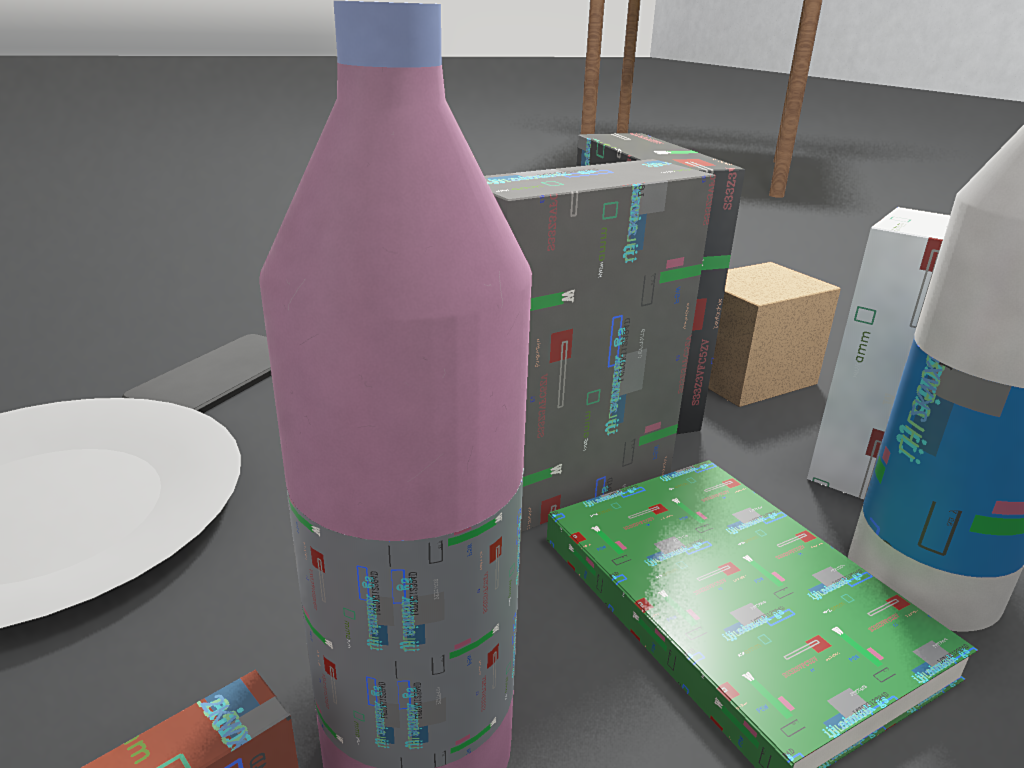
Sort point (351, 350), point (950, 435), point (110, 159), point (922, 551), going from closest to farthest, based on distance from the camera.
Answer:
point (351, 350) < point (950, 435) < point (922, 551) < point (110, 159)

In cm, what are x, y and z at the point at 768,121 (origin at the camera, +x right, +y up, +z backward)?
(83.4, 85.3, -240.6)

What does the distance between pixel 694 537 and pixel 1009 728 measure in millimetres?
178

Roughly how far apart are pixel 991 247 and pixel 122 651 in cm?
48.0

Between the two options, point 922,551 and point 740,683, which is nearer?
point 740,683

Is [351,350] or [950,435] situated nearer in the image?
[351,350]

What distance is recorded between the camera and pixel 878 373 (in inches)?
19.62

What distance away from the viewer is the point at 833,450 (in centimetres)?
53.7

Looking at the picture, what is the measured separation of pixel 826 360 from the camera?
2.465ft

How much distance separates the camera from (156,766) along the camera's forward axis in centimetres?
24.7

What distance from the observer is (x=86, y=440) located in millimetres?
564

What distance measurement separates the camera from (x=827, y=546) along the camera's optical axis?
453mm

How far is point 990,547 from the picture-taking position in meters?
0.396

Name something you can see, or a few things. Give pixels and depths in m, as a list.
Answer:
- book (758, 616): 0.399 m
- phone (210, 376): 0.661 m

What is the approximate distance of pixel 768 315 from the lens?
62.4cm

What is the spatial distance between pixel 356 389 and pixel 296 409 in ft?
0.088

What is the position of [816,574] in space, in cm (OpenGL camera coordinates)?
(17.7, -11.1, -43.0)

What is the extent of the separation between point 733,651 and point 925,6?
421.7 cm
